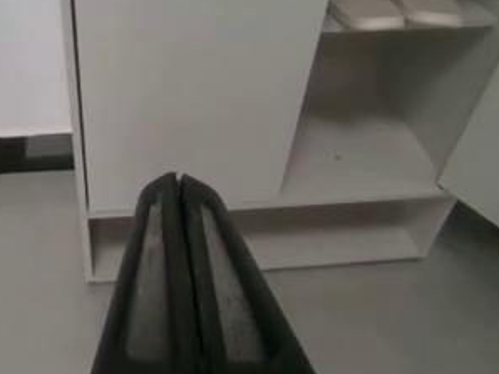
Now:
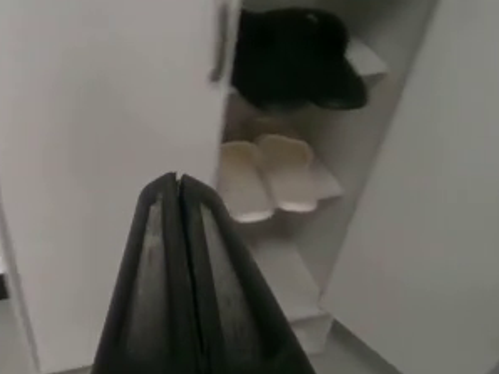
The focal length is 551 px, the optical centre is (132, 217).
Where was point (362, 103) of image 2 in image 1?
out of view
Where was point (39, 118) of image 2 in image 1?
out of view
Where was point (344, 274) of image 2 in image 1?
[484, 126]
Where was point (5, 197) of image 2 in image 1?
out of view
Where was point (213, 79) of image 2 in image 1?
out of view
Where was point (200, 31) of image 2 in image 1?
out of view
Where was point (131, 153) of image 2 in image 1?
out of view
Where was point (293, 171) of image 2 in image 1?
out of view
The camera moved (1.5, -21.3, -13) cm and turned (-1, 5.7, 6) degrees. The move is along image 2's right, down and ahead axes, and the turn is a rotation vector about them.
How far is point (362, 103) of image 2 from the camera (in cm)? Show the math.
Same point in image 1: out of view, so can't triangulate
Depth by eye ≈ 52.4 cm
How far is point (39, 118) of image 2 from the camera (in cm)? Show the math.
Same point in image 1: out of view, so can't triangulate
Depth by eye ≈ 44.2 cm
